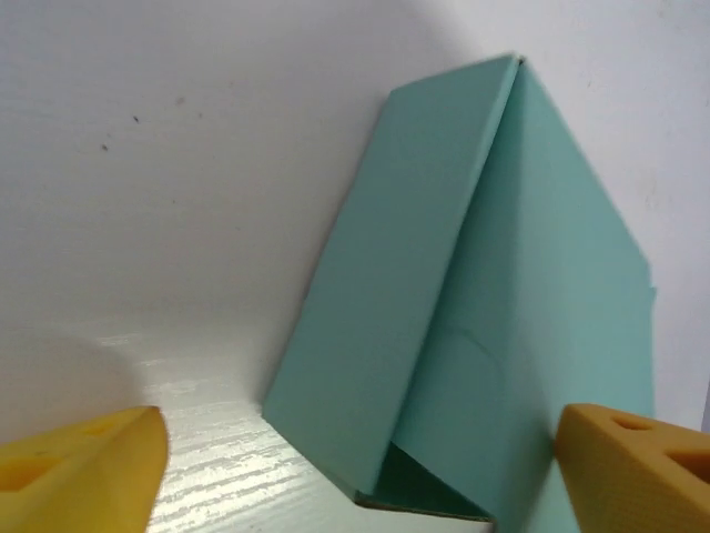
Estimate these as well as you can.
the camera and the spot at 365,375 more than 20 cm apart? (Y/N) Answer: N
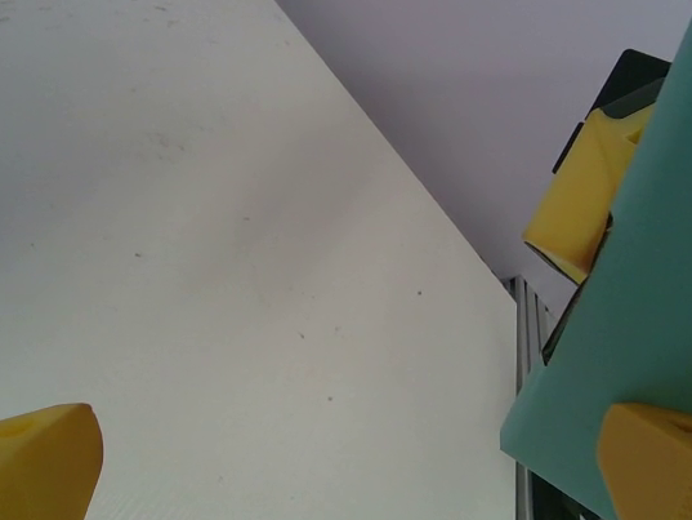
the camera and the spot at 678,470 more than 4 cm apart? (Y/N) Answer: Y
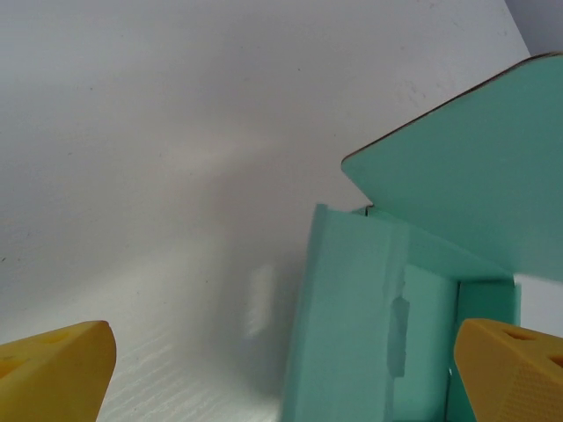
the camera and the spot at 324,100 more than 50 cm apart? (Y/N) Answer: N
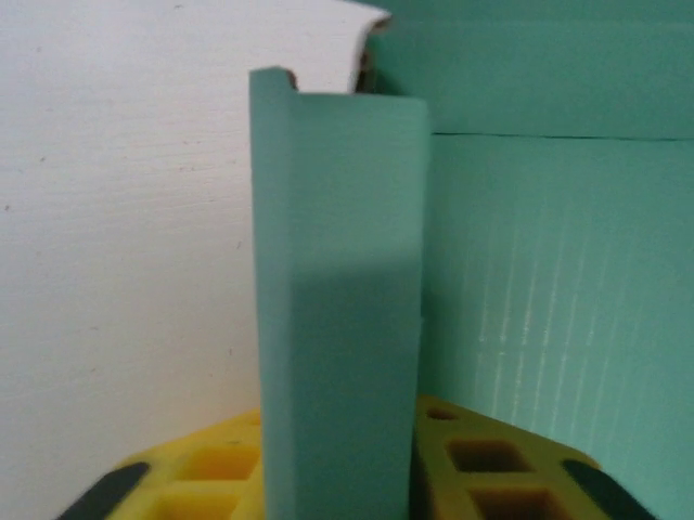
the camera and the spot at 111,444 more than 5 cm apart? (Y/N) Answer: Y
